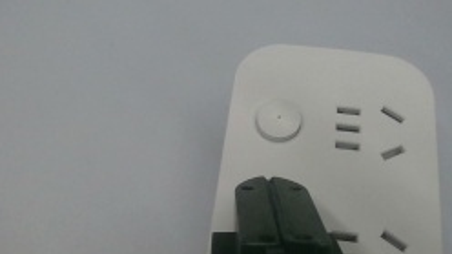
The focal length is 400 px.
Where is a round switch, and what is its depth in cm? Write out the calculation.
Location: (277, 116)
Edge pixels: (259, 131), (299, 110)
Apparent size = √((299 - 259)² + (131 - 110)²) = 45 px
Physical size ≈ 1.5 cm
Distance = focal length × physical size / apparent size = 400 × 1.5 / 45 = 13.3 cm
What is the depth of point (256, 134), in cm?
12.5
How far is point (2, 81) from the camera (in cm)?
17.2
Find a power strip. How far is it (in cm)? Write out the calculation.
Location: (332, 127)
Edge pixels: (221, 164), (439, 197)
Apparent size = √((439 - 221)² + (197 - 164)²) = 220 px
Physical size ≈ 6.6 cm
Distance = focal length × physical size / apparent size = 400 × 6.6 / 220 = 12.0 cm
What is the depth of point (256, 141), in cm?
12.4
